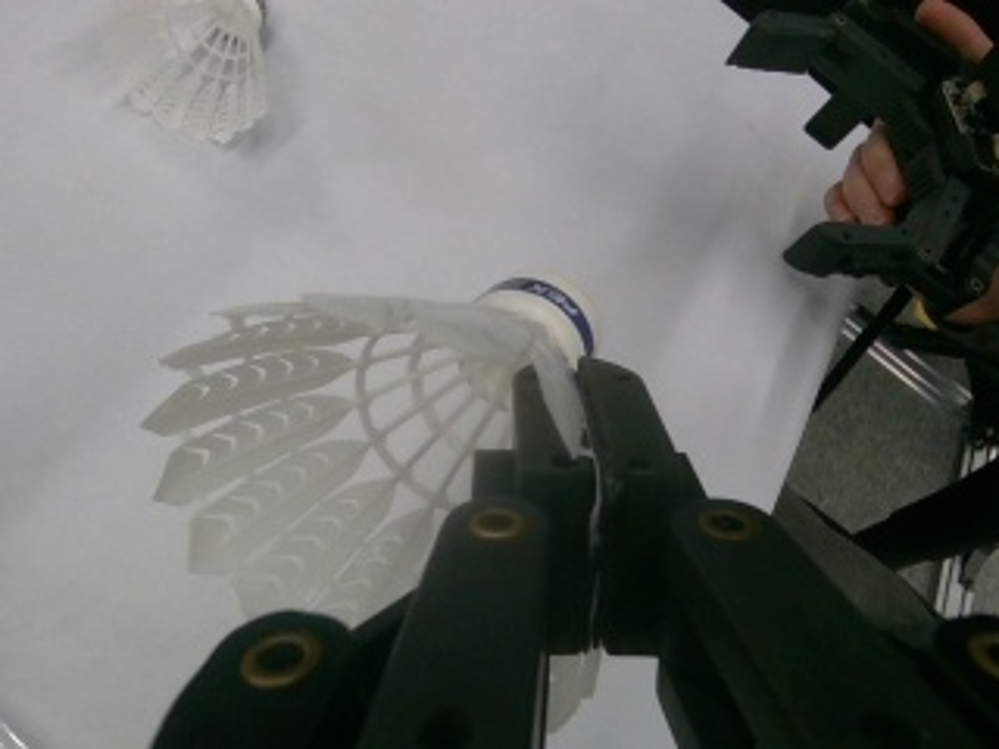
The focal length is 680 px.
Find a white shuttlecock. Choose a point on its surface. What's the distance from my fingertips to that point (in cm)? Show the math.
Where the fingertips would meet: pixel (564, 419), depth ~ 11.4 cm
White shuttlecock: pixel (185, 42), depth ~ 30.4 cm
Forward = object depth - fingertip depth = 30.4 - 11.4 = 19.0 cm
Right of the fingertips ~ -15.5 cm
Down from the fingertips ~ -15.8 cm
Distance = sqrt(forward**2 + right**2 + down**2) = sqrt(19.0**2 + (-15.5)**2 + (-15.8)**2) = 29.2 cm
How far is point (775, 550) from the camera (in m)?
0.066
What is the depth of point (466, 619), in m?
0.058
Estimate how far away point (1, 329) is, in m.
0.241
